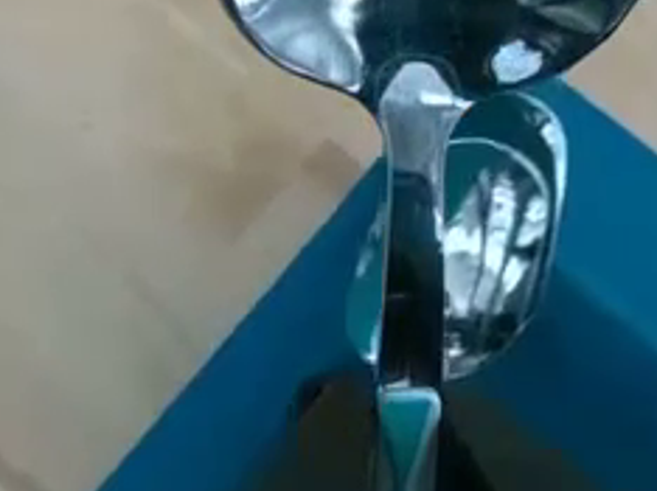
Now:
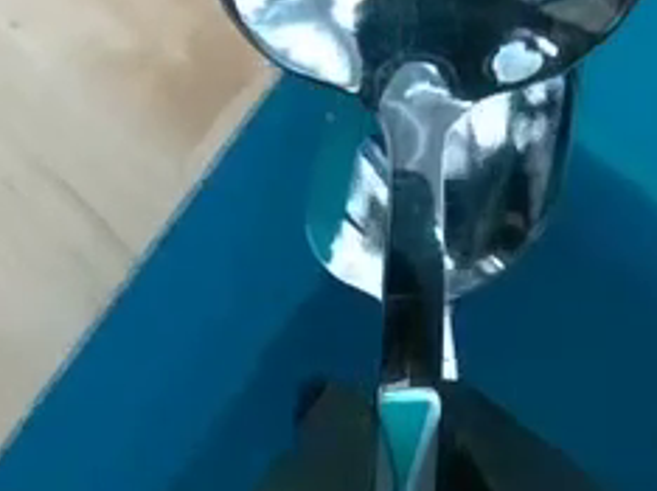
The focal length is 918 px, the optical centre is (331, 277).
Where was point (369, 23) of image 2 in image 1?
moved
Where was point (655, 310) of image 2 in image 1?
[606, 398]
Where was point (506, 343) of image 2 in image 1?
hidden
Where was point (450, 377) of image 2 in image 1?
on the gripper
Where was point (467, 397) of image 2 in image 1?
on the gripper
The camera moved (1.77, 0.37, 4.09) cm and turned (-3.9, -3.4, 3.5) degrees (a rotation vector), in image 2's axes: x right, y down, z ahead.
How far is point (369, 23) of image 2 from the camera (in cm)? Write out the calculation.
Same point in image 1: it moved, so can't triangulate
Depth ~ 10.9 cm
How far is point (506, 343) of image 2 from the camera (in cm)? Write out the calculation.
Same point in image 1: hidden, so can't triangulate
Depth ~ 18.3 cm
